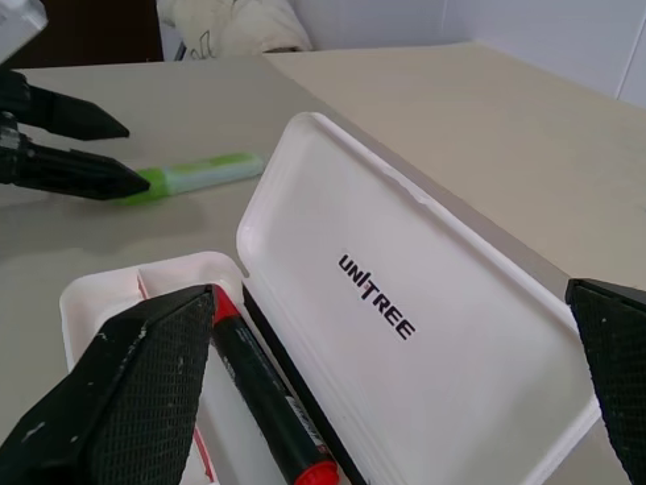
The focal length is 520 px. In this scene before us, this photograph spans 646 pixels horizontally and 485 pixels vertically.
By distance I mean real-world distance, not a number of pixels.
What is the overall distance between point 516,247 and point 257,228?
8.23 inches

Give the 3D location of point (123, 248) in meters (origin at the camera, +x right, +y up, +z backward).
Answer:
(-0.129, -0.004, -0.341)

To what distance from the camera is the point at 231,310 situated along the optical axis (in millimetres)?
271

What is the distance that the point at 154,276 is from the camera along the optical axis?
0.283 m

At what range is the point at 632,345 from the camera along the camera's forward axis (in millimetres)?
76

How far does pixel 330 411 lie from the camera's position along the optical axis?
0.640ft

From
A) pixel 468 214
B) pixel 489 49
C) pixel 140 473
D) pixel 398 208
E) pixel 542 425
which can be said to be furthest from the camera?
pixel 489 49

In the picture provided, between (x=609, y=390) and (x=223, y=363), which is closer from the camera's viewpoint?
(x=609, y=390)

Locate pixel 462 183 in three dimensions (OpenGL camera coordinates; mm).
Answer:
(123, 51, -455)

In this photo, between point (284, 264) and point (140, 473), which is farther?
point (284, 264)

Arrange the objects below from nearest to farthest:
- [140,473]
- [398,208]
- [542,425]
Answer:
1. [140,473]
2. [542,425]
3. [398,208]

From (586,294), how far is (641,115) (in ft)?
2.248

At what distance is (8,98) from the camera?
0.297 meters

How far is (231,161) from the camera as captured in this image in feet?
1.374

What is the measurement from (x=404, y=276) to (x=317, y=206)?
0.211ft

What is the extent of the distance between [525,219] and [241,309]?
0.249 metres

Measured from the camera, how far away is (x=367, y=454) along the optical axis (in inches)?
7.02

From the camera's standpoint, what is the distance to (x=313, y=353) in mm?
211

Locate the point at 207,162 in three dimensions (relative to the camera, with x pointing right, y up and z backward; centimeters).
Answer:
(-9.0, 6.2, -41.4)

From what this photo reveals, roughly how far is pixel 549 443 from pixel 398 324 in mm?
67

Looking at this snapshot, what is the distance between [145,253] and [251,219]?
10.6 centimetres

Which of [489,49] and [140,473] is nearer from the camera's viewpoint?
[140,473]

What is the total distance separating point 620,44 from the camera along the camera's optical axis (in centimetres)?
65.2
